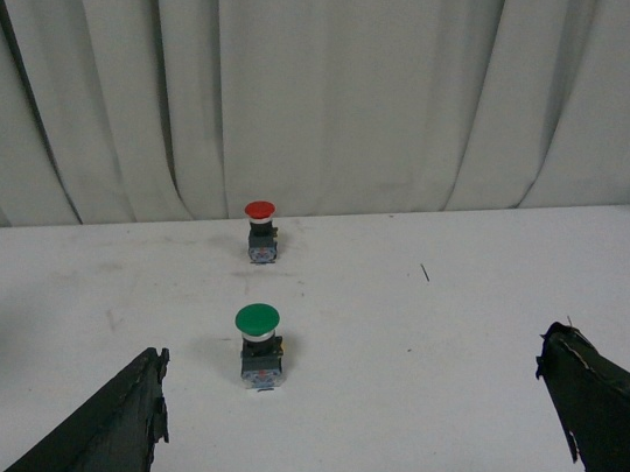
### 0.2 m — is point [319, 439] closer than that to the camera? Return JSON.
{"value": false}

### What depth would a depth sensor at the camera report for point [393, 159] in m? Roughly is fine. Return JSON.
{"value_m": 0.66}

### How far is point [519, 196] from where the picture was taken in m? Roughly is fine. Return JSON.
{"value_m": 0.72}

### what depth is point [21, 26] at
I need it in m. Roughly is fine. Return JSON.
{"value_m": 0.53}

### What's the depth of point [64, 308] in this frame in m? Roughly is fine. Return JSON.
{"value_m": 0.53}

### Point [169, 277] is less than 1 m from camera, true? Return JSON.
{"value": true}

